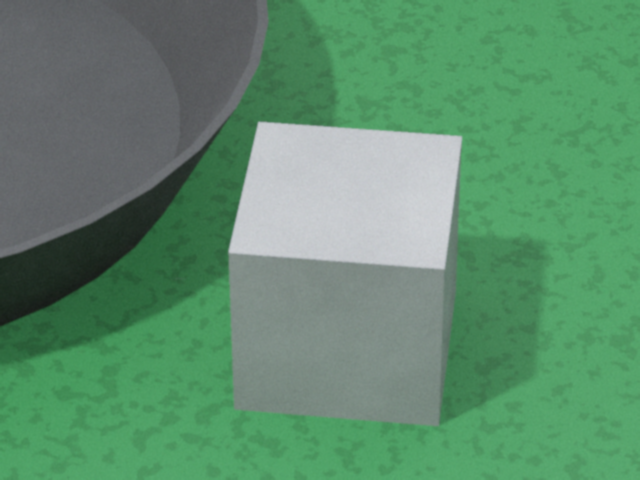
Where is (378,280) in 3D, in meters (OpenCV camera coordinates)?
(0.015, 0.010, 0.663)

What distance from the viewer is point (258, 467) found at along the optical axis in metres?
0.68

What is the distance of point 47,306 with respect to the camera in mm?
730

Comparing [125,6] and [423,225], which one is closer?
[423,225]

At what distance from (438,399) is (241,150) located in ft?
0.43

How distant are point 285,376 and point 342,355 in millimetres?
18

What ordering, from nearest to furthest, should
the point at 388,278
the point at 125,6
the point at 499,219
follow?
1. the point at 388,278
2. the point at 499,219
3. the point at 125,6

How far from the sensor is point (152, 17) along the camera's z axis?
2.690 feet

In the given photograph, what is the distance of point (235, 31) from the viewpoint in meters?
0.77

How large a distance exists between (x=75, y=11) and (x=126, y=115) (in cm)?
5.8

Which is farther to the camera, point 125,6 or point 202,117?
point 125,6

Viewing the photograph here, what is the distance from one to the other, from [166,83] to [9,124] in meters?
0.05

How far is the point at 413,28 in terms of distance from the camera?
2.729 feet

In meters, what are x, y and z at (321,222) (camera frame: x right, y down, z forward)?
(0.000, -0.004, 0.672)

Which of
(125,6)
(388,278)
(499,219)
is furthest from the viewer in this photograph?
(125,6)

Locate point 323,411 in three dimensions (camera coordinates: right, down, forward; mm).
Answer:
(1, 45, 695)

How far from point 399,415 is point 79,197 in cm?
12.8

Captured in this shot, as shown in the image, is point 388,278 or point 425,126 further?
point 425,126

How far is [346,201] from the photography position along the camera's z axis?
2.227 feet

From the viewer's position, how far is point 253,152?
0.69 meters

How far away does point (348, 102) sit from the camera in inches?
31.58

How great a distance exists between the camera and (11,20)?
0.83 meters

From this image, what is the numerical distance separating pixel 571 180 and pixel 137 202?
142mm
